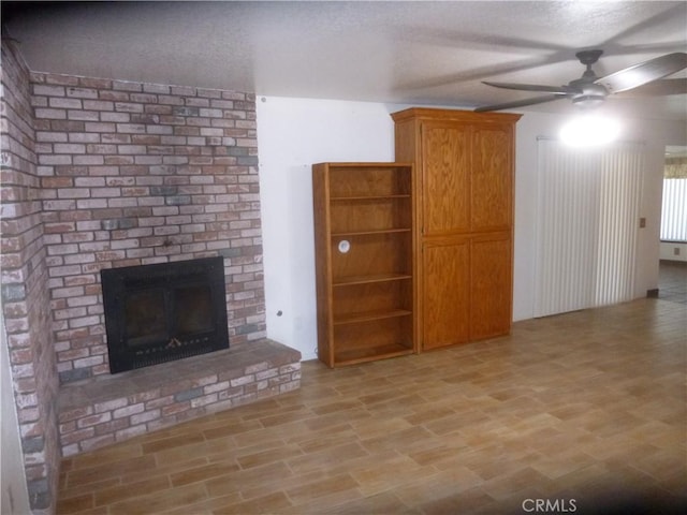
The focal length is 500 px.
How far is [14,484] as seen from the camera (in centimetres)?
200

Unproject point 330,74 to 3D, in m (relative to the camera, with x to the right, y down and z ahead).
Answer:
(-0.09, -1.24, 3.41)

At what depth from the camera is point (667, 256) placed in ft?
30.6

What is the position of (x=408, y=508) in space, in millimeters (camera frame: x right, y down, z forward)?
(309, 1193, 2402)

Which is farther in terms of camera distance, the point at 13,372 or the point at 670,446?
the point at 670,446

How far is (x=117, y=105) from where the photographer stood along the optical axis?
340 cm

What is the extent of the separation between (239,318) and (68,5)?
2534 mm

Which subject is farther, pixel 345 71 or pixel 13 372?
pixel 345 71

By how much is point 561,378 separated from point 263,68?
10.4ft

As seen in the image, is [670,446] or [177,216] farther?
[177,216]

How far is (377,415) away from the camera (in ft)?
11.1

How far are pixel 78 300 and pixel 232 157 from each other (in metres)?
1.51

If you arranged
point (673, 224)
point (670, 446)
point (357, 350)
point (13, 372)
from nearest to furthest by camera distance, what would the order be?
point (13, 372) → point (670, 446) → point (357, 350) → point (673, 224)

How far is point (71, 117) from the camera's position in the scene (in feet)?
10.7

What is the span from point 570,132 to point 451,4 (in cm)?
398

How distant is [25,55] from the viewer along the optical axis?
273 cm

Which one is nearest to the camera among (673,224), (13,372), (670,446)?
(13,372)

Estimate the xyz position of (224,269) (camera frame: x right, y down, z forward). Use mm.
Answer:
(-930, 97, 3961)

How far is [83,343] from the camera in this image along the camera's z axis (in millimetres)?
3379

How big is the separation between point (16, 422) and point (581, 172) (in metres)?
5.78

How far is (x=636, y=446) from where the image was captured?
9.52 ft

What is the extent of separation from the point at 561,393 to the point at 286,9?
313cm

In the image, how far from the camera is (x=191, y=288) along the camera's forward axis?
12.5 feet
